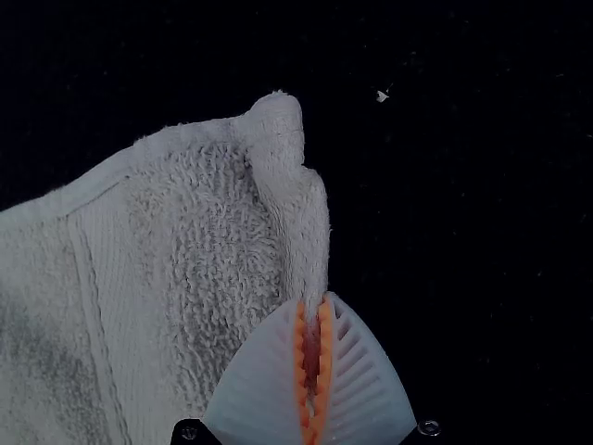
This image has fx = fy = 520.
The image puts pixel x=56, y=286 at a depth of 0.143 m.
The segment joining pixel x=324, y=310 and pixel x=269, y=198 has a length of 0.028 m.
Pixel x=179, y=370 sits 0.127 m from the camera.
How much farther pixel x=96, y=392 is than pixel x=284, y=100 from the camera: 0.025 m.
The distance between the lens and pixel x=324, y=310 is 0.109 m.
Pixel x=269, y=198 appears at a camera distance of 0.117 m.
From pixel x=179, y=370 to pixel x=56, y=286 it is 0.051 m.
The estimated distance from pixel x=96, y=392 to pixel x=284, y=100 is 0.101 m.
